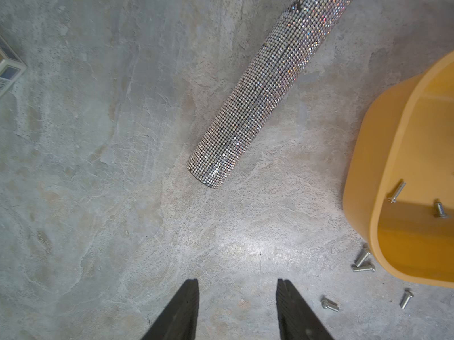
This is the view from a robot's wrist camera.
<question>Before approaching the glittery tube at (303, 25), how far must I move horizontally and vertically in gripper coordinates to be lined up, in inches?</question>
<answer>Shift 1.8 in to the right and 4.6 in up.</answer>
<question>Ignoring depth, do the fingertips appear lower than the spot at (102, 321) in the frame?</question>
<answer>No.</answer>
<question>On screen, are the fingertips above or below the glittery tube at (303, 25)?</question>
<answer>In the image, the fingertips are below the glittery tube at (303, 25).</answer>
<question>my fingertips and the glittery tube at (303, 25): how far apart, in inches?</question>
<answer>6.5 in away.</answer>
